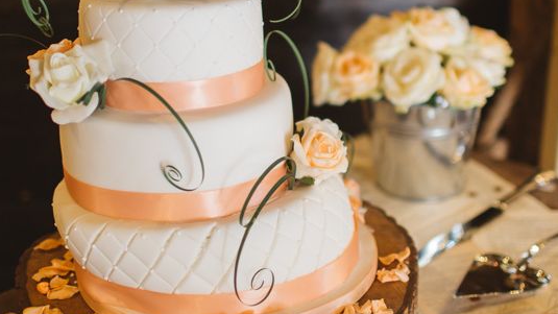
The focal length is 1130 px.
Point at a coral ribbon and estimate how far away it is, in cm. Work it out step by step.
Location: (218, 300)
Opposite edges: (87, 303), (347, 275)
Size in the image = sqrt((347 - 87)^2 + (303 - 275)^2) = 262 px
Physical size ≈ 21.6 cm
Depth = focal length * physical size / size in the image = 1130 * 21.6 / 262 = 93.2 cm
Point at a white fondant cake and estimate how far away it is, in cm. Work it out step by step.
Location: (210, 243)
Opposite edges: (72, 251), (352, 233)
Size in the image = sqrt((352 - 72)^2 + (251 - 233)^2) = 281 px
Physical size ≈ 22.7 cm
Depth = focal length * physical size / size in the image = 1130 * 22.7 / 281 = 91.3 cm
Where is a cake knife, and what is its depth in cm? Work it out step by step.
Location: (481, 218)
Opposite edges: (418, 259), (553, 171)
Size in the image = sqrt((553 - 418)^2 + (259 - 171)^2) = 161 px
Physical size ≈ 17.3 cm
Depth = focal length * physical size / size in the image = 1130 * 17.3 / 161 = 121.4 cm
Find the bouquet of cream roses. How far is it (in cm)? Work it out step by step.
Location: (414, 62)
Opposite edges: (314, 68), (510, 55)
Size in the image = sqrt((510 - 314)^2 + (68 - 55)^2) = 196 px
Physical size ≈ 21.5 cm
Depth = focal length * physical size / size in the image = 1130 * 21.5 / 196 = 124.0 cm
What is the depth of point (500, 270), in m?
1.133
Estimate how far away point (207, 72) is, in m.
0.914
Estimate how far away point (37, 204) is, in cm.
160.4
